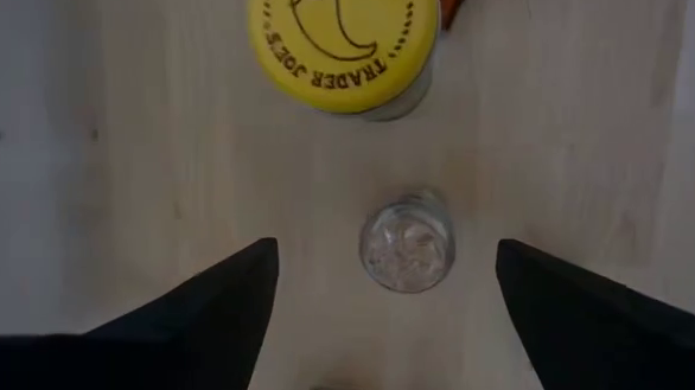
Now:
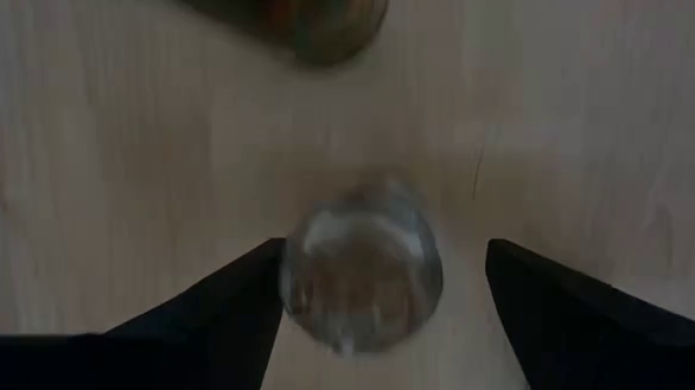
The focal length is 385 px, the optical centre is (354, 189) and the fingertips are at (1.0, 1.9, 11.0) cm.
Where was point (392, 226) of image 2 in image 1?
[430, 218]
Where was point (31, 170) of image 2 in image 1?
[194, 185]
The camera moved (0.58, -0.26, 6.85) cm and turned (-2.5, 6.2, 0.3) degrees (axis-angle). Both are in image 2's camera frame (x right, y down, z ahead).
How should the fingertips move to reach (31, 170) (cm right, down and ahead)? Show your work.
Same point in image 1: (194, 185)
Lens distortion: small
Corrected for the turn = (194, 185) rotated by (2.5, -6.2, -0.3) degrees = (142, 168)
Parallax in x = 142 − 31 = 111 px
Pixels from centre = 142 − 354 = -212 px
Depth = (focal length × move right − pixels from centre × move ahead) / parallax = (385 × 0.58 − (-212) × 6.85) / 111 = (223.3 − (-1452.2)) / 111 = 1675.5 / 111 = 15.1 cm
Right of the camera ≈ -12.9 cm
Down from the camera ≈ -0.8 cm
Offset = (right, down, depth) − fingertips = (-12.9, -0.8, 15.1) − (1.0, 1.9, 11.0) = (-13.9, -2.7, 4.1) cm
Between the fingers? no
